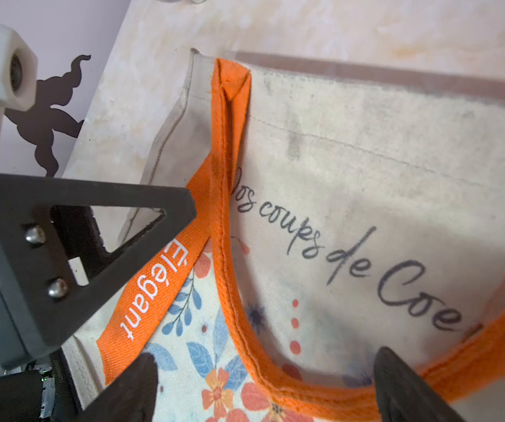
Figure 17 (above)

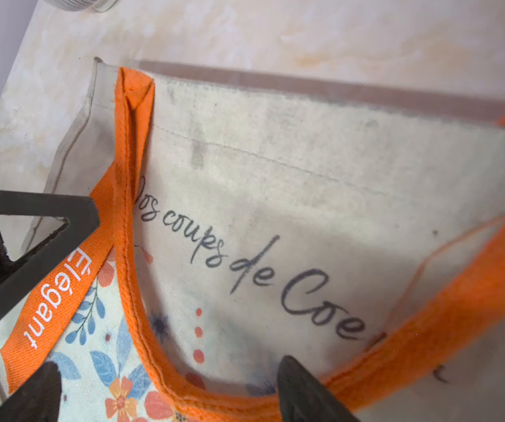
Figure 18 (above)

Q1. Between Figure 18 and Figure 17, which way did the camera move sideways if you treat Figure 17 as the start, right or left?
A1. right

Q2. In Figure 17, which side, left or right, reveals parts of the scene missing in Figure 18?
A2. left

